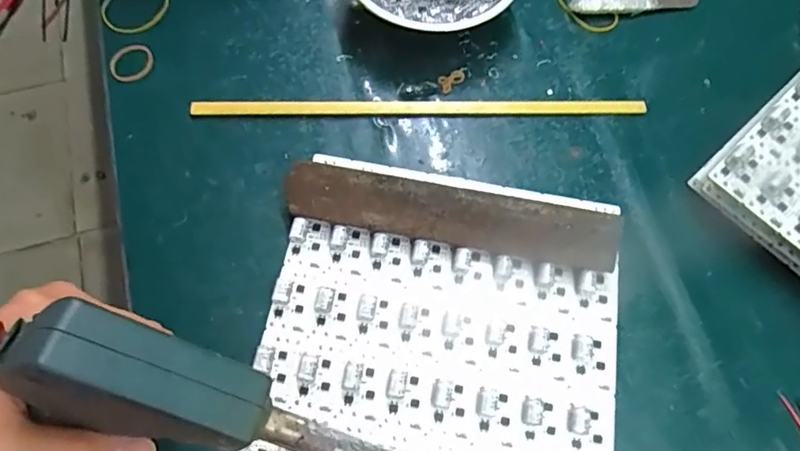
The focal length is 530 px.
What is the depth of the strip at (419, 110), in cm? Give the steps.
Edge pixels: (189, 107), (648, 110)
Real size ≈ 32.0 cm
Size in the image = √((648 − 189)² + (110 − 107)²) = 459 px
Distance from the camera = focal length × real size / size in the image = 530 × 32.0 / 459 = 36.9 cm
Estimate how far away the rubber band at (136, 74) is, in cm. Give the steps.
Edge pixels: (108, 63), (154, 63)
Real size ≈ 3.3 cm
Size in the image = 154 − 108 = 46 px
Distance from the camera = focal length × real size / size in the image = 530 × 3.3 / 46 = 38.0 cm
